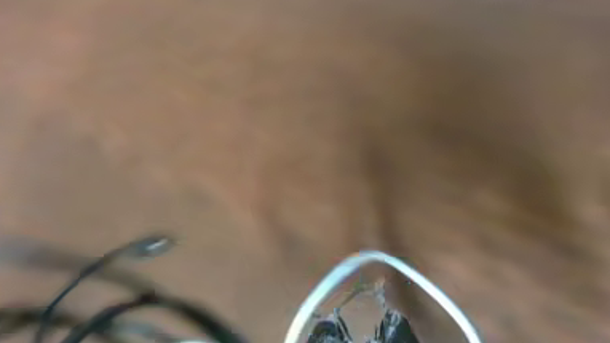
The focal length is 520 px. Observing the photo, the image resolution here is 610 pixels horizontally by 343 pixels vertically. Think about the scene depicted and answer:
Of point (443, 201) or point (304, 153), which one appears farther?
point (304, 153)

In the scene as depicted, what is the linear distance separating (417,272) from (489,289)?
0.039m

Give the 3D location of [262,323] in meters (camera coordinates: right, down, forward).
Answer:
(-0.024, 0.091, 0.311)

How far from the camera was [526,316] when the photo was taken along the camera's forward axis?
23.6cm

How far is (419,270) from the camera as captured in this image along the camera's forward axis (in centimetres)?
27.0

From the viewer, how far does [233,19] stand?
1.315 feet

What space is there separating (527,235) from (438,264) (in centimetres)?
4.8

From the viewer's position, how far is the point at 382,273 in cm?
28.0

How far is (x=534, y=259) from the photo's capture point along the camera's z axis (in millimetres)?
241

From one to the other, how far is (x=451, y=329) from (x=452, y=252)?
0.127 ft

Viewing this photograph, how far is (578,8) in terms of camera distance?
10.42 inches

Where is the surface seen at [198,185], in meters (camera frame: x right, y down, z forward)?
(-0.073, 0.010, 0.369)

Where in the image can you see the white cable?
(473, 339)

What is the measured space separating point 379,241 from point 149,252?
176 mm

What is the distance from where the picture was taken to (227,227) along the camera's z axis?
346mm

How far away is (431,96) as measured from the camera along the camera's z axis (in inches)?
11.64

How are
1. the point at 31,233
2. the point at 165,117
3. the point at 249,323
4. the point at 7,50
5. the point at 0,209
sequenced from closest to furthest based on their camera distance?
the point at 249,323
the point at 165,117
the point at 31,233
the point at 0,209
the point at 7,50

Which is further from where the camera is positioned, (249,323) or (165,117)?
(165,117)
